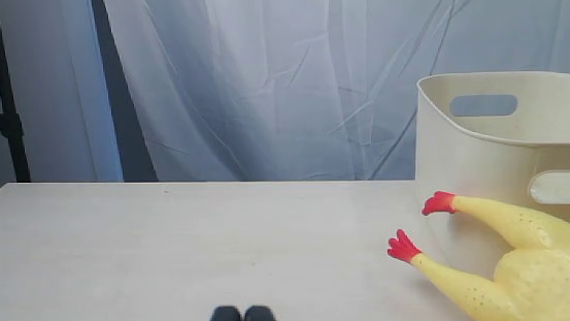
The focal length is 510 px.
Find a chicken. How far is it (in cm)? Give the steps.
Pixel: (523, 307)
Opposite edges: (473, 317), (535, 211)
Size in pixels = sqrt((535 - 473)^2 + (317 - 211)^2) = 123 px
True size ≈ 8.5 cm
Distance from the camera = focal length * true size / size in pixels = 510 * 8.5 / 123 = 35.2 cm
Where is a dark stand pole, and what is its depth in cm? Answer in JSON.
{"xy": [9, 125], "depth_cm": 80.6}
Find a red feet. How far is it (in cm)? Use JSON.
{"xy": [403, 250], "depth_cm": 45.2}
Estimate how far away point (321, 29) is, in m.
0.76
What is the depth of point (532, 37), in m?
0.73
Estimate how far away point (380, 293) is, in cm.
46.2
